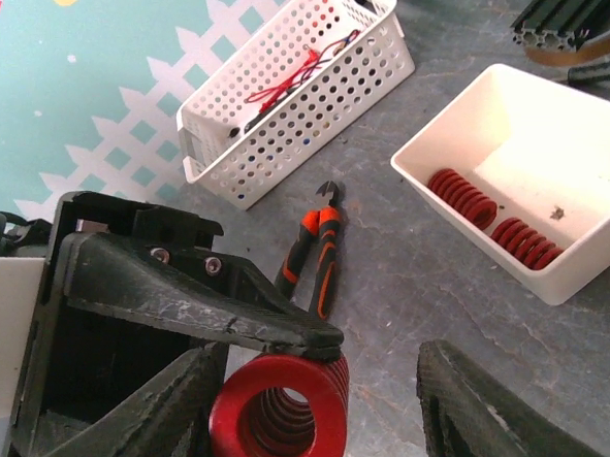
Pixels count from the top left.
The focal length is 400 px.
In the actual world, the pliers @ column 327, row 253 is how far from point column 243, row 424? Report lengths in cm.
28.6 centimetres
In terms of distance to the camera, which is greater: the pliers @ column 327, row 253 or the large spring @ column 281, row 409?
the pliers
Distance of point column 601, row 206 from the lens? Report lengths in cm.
26.7 centimetres
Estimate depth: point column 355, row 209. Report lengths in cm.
40.0 centimetres
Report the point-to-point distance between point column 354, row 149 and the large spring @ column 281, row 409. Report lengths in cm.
37.4 centimetres
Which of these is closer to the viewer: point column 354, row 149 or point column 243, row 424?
point column 243, row 424
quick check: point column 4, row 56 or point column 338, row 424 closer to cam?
point column 338, row 424
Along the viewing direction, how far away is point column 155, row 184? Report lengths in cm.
67.8 centimetres
